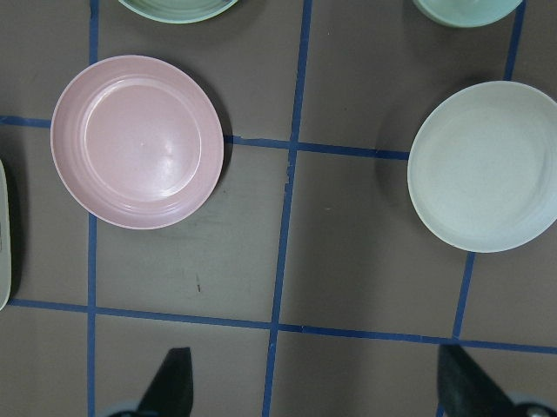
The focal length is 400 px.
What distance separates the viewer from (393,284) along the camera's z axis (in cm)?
52.4

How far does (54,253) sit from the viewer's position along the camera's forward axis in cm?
51.6

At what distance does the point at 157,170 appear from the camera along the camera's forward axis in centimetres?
49.3

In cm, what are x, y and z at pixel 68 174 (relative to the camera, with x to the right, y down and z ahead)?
(-25.2, -4.3, 47.8)

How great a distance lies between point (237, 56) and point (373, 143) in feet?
0.63

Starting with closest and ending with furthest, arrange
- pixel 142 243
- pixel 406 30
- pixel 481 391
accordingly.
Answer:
pixel 481 391, pixel 406 30, pixel 142 243

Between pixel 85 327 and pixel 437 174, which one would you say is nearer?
pixel 437 174

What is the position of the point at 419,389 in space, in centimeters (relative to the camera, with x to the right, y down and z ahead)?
(19.0, 24.7, 55.4)

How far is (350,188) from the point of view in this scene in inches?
19.63

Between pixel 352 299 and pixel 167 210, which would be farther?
pixel 352 299

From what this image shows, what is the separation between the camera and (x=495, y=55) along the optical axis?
1.535ft

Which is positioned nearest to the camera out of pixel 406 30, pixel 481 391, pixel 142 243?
pixel 481 391

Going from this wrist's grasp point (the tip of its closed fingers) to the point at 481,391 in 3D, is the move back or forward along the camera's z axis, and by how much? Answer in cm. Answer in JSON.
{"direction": "back", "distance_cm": 4.5}

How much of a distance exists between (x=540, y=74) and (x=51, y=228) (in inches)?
24.53

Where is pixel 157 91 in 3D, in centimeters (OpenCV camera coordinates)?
(-14.5, -13.9, 47.2)

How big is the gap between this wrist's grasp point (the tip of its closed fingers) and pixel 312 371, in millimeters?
421

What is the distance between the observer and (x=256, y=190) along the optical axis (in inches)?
19.68

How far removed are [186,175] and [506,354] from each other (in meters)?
0.48

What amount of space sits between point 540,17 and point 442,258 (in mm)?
303

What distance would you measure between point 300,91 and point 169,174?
187 millimetres

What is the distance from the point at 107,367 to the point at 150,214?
0.23 m

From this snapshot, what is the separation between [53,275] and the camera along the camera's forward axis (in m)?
0.52

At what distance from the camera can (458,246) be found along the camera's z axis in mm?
488

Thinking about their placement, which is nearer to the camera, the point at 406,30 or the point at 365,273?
the point at 406,30

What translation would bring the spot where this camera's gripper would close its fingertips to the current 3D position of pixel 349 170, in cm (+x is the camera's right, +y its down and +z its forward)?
(7.2, -10.6, 33.4)

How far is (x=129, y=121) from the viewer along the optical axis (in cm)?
48.1

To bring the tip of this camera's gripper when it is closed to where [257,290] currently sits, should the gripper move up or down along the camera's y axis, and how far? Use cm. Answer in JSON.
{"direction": "down", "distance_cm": 4.8}
